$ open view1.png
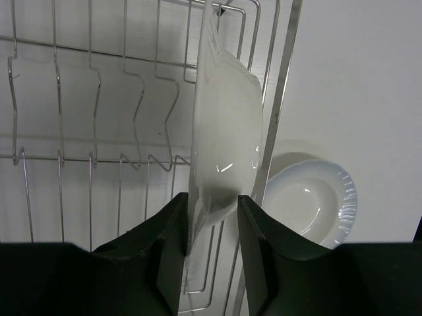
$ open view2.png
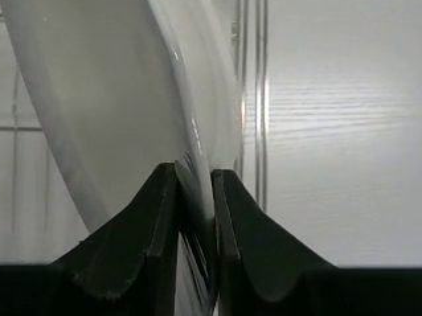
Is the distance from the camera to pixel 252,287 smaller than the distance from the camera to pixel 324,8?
Yes.
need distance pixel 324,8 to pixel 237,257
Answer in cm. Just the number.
48.2
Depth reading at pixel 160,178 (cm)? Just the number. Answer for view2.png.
13.3
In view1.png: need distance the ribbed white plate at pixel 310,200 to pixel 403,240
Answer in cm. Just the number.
25.6
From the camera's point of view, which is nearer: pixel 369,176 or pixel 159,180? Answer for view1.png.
pixel 159,180
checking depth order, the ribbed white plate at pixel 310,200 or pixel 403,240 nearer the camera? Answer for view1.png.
ribbed white plate at pixel 310,200
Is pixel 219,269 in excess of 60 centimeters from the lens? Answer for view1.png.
No.
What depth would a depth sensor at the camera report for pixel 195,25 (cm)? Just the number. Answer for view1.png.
28.0
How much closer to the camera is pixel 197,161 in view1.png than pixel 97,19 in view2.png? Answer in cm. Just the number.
6.7
